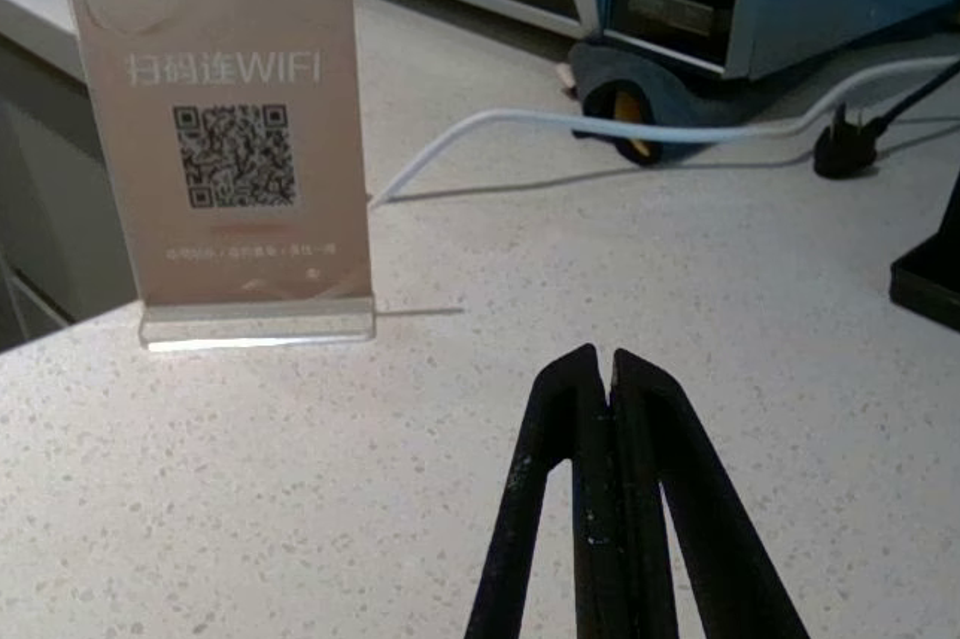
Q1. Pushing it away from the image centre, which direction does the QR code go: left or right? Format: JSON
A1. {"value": "left"}

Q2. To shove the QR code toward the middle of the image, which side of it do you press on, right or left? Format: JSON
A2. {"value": "left"}

